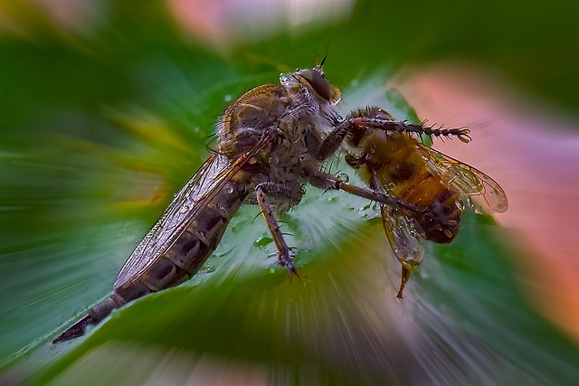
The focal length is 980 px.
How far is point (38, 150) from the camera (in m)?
0.073
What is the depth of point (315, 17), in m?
0.072
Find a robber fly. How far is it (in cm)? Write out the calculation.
Position in the image: (249, 174)
Endpoints: (56, 340), (360, 115)
Span in pixels = √((360 − 56)² + (340 − 115)²) = 378 px
Real span ≈ 2.7 cm
Depth = focal length × real span / span in pixels = 980 × 2.7 / 378 = 7.0 cm
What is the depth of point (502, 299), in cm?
5.4
